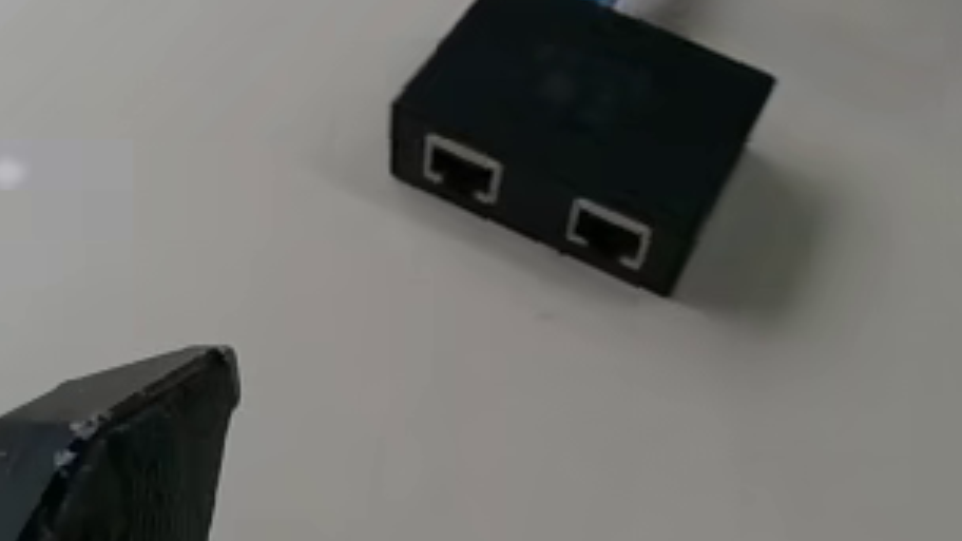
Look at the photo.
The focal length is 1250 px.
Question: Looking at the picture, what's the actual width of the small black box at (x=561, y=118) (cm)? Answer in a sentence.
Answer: The real width of the small black box at (x=561, y=118) is roughly 5.3 centimetres.

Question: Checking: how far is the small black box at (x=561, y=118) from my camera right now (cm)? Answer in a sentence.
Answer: The small black box at (x=561, y=118) appears at a camera distance of 20.4 centimetres.

